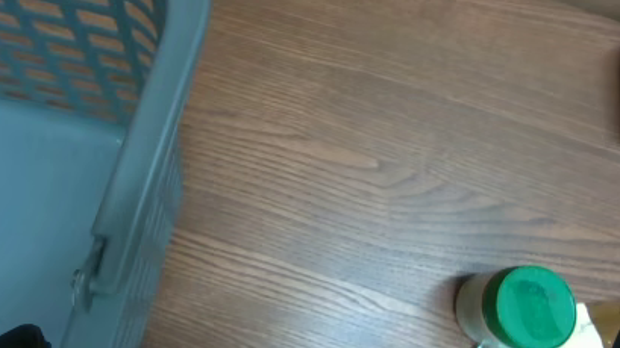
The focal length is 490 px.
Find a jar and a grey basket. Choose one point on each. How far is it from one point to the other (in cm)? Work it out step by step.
Jar: at (514, 301), depth ~ 37.6 cm
Grey basket: at (9, 73), depth ~ 38.0 cm
Offset across the image ~ 42.8 cm
Depth offset = 38.0 - 37.6 = 0.4 cm
Distance = sqrt(offset across the image**2 + depth offset**2) = sqrt(42.8**2 + 0.4**2) = 42.8 cm
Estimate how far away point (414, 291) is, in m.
0.455
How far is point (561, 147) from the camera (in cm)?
51.0
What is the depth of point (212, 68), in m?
0.493
